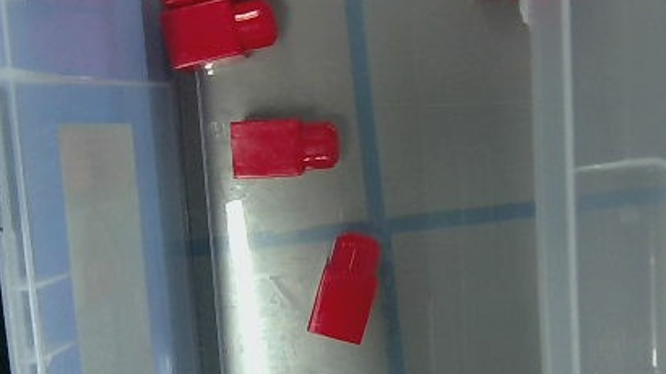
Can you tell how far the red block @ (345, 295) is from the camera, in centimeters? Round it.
41 centimeters

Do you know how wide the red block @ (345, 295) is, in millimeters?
29 millimeters

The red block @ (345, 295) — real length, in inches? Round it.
2 inches

